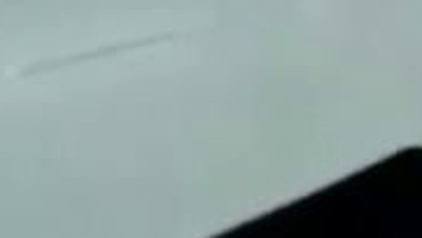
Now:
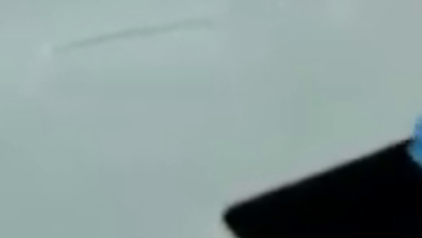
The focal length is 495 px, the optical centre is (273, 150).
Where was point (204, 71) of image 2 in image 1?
[172, 93]
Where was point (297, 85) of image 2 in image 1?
[268, 104]
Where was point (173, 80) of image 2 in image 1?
[141, 105]
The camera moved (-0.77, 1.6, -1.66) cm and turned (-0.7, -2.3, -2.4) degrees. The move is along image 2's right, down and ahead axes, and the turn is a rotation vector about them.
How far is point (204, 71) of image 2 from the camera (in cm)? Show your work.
Match in image 1: (172, 93)
Lens distortion: small
Without the rotation = (172, 93) rotated by (0.7, 2.3, 2.4) degrees = (195, 84)
Parallax in y = 84 - 71 = 13 px
Pixels from centre = 84 - 150 = -66 px
Depth = (focal length · move down - pixels from centre · move ahead) / parallax = (495 · 1.6 - (-66) · (-1.66)) / 13 = (792 - 109.56) / 13 = 682.44 / 13 = 52.5 cm
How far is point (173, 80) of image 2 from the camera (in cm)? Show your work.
Match in image 1: (141, 105)
Lens distortion: small
Without the rotation = (141, 105) rotated by (0.7, 2.3, 2.4) degrees = (164, 94)
Parallax in y = 94 - 80 = 14 px
Pixels from centre = 94 - 150 = -56 px
Depth = (focal length · move down - pixels from centre · move ahead) / parallax = (495 · 1.6 - (-56) · (-1.66)) / 14 = (792 - 92.96) / 14 = 699.04 / 14 = 49.9 cm
